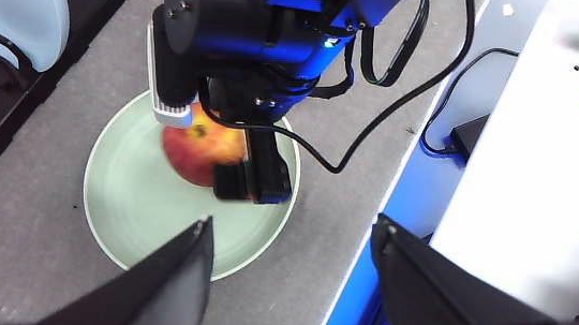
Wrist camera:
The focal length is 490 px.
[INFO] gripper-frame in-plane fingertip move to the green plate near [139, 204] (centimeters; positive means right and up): [-14.6, -15.3]
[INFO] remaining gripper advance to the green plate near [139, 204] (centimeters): 29.3
